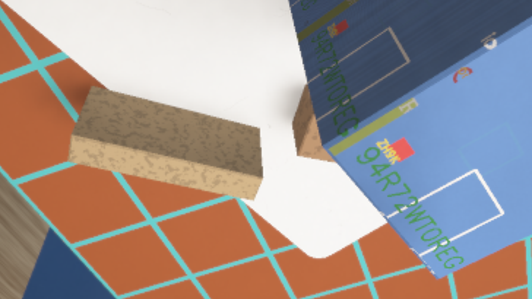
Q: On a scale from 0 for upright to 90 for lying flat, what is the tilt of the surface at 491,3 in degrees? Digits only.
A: 0
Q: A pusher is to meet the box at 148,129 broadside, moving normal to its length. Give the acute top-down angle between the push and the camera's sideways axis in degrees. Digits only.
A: 68
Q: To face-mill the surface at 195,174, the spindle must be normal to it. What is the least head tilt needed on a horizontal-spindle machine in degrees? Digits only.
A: 90
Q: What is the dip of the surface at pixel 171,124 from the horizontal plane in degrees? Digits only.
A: 90
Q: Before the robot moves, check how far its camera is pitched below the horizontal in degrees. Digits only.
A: 54
